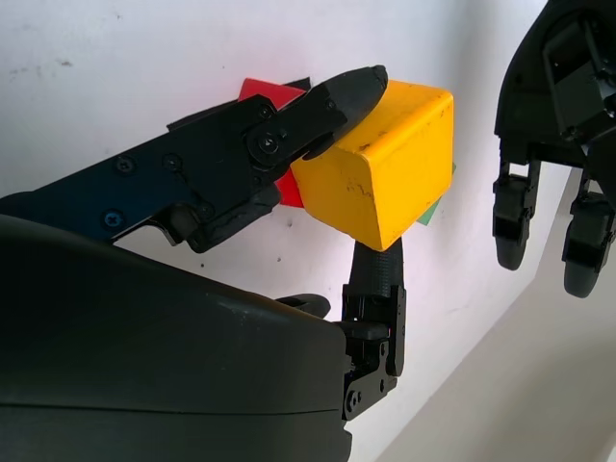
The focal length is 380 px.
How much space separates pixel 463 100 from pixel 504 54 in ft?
0.229

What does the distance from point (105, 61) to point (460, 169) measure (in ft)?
1.087

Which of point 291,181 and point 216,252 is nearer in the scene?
point 291,181

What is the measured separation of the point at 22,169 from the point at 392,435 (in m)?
0.624

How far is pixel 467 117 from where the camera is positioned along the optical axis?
34.8 centimetres

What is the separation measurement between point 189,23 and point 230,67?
0.026 m

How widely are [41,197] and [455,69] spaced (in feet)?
1.031

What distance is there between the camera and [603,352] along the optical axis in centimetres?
93.8

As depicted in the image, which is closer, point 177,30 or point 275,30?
point 177,30

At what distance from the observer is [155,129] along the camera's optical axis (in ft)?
0.538

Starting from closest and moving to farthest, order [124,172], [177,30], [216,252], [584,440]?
[124,172], [177,30], [216,252], [584,440]

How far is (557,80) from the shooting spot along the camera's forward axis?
0.212 metres

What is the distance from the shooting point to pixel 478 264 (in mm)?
549

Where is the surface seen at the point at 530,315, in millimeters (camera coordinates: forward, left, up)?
(976, -558, -216)

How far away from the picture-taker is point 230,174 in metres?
0.085

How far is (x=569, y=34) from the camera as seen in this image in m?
0.208

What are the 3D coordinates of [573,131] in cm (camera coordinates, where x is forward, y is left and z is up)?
(19.8, -13.6, 5.3)

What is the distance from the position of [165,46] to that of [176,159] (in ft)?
0.334

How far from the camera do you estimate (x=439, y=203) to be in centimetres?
38.1

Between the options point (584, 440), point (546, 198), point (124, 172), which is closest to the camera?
point (124, 172)

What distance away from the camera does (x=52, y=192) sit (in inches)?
2.59

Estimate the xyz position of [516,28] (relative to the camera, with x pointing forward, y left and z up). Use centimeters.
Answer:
(34.4, -18.4, 18.7)
